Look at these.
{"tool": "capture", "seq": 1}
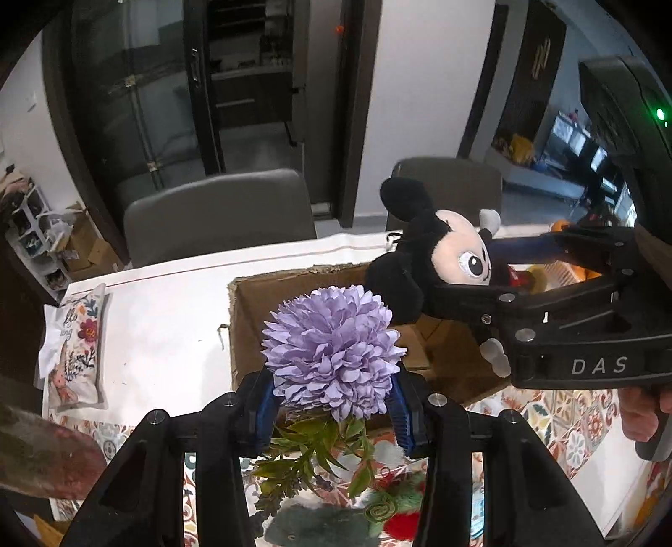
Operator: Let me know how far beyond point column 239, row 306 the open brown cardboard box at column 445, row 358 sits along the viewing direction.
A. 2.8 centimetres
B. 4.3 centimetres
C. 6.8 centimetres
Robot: C
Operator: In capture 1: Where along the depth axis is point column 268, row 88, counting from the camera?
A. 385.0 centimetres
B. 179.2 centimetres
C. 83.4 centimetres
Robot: B
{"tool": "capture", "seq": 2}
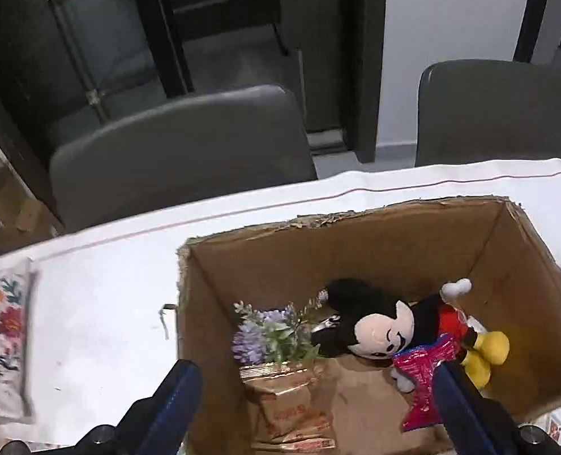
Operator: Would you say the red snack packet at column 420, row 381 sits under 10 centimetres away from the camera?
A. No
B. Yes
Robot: A
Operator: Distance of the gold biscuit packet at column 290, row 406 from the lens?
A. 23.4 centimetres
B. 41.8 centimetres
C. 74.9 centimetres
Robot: A
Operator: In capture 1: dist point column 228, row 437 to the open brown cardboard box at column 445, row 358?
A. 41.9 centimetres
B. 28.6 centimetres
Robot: B
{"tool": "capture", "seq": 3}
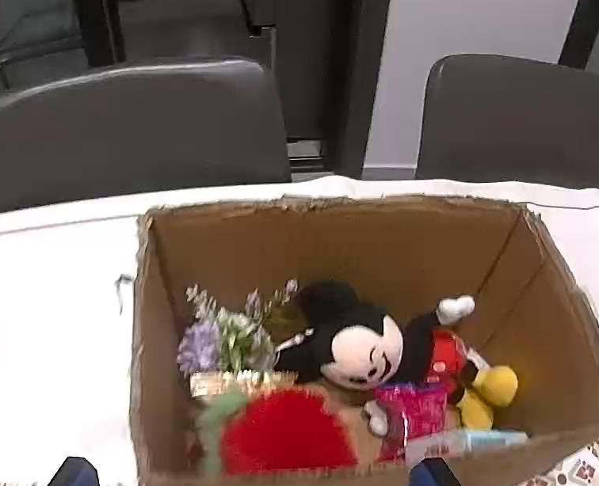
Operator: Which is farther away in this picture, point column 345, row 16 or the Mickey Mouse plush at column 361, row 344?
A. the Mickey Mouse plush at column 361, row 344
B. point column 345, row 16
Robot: B
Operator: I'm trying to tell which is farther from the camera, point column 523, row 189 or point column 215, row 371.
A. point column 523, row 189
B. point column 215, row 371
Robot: A
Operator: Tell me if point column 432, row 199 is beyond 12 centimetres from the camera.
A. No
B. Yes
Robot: B
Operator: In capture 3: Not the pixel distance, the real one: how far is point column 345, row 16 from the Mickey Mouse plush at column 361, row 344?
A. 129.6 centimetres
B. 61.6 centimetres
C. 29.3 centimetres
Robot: A
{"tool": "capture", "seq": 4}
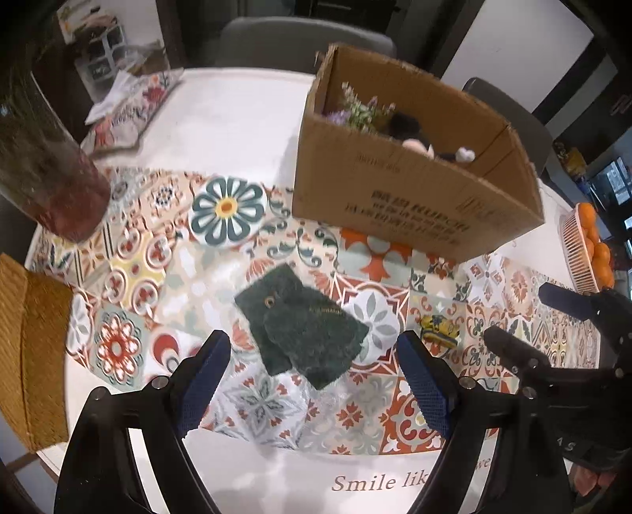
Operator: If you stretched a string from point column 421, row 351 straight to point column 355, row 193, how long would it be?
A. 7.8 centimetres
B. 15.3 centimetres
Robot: B
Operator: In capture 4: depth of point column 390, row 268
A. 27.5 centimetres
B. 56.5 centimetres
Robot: A
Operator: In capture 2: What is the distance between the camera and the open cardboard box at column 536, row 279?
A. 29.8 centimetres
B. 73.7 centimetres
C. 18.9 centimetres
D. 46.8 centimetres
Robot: C
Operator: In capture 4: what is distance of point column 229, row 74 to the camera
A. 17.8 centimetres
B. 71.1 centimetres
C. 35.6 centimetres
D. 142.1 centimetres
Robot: C
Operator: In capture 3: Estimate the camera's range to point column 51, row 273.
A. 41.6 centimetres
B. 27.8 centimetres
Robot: A
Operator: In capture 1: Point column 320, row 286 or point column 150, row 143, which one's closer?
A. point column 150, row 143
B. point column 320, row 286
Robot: B
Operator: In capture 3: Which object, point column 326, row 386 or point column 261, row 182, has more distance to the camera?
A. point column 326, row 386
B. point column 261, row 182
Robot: B
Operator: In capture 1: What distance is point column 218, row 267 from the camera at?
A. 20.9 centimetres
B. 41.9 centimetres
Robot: B
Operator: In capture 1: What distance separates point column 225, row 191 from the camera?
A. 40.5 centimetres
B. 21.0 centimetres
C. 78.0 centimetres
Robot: A
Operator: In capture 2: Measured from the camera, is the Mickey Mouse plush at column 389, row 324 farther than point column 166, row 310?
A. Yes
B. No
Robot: B
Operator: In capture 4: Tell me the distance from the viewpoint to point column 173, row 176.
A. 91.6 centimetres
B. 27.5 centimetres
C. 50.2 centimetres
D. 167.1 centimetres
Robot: B
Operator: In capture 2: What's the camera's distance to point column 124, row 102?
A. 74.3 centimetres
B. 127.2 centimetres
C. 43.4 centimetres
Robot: B
